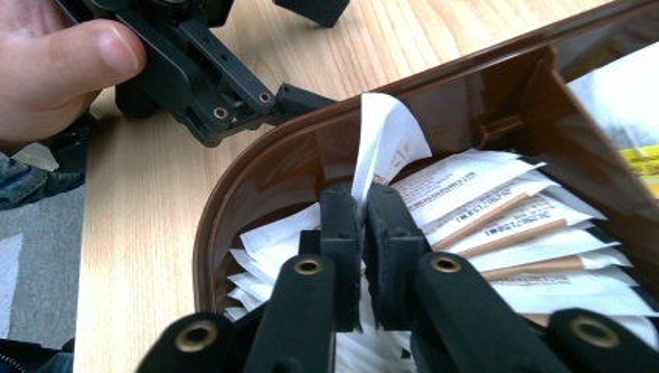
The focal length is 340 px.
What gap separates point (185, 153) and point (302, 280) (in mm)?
167

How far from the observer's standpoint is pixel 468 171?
130 mm

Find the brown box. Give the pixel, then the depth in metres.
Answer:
[264, 167], 0.118 metres

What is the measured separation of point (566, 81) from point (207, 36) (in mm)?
140

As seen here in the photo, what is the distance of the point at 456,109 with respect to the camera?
4.91 inches

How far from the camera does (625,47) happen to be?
0.112 meters

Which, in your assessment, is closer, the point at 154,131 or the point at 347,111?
the point at 347,111

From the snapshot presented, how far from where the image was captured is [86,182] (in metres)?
0.217

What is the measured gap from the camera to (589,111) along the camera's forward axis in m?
0.117

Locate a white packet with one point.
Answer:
(381, 140)

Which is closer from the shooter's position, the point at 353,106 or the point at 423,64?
the point at 353,106

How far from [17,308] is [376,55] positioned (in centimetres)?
137.3

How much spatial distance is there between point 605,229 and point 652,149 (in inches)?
1.10

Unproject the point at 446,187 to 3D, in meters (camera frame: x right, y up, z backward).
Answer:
(0.044, 0.000, -0.125)

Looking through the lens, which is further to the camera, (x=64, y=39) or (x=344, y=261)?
(x=64, y=39)

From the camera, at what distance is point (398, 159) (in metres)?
0.111

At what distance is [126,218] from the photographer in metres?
0.196

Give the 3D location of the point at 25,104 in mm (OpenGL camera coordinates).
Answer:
(-123, 34, -136)

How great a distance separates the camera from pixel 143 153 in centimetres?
21.4
